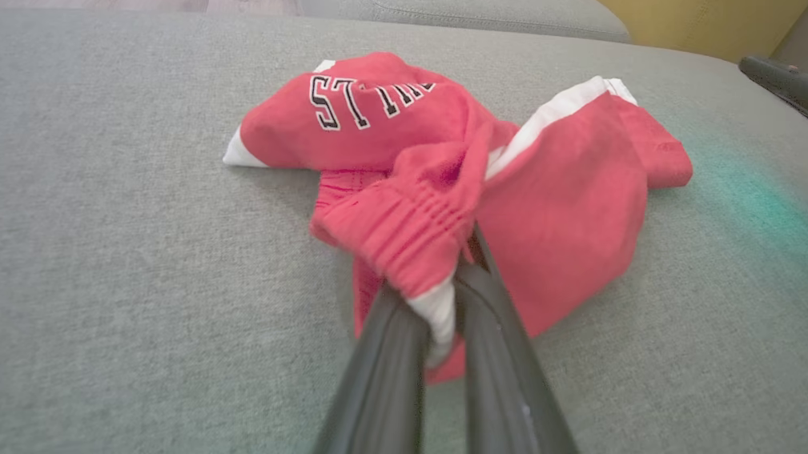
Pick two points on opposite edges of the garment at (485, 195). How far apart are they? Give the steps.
Physical span ~ 13.9 cm
Opposite edges: (375, 53), (573, 308)
Span in pixels = sqrt((573 - 375)**2 + (308 - 53)**2) = 323 px
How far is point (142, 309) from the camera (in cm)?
13.6
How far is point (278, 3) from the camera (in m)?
1.32
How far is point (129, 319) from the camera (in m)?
0.13
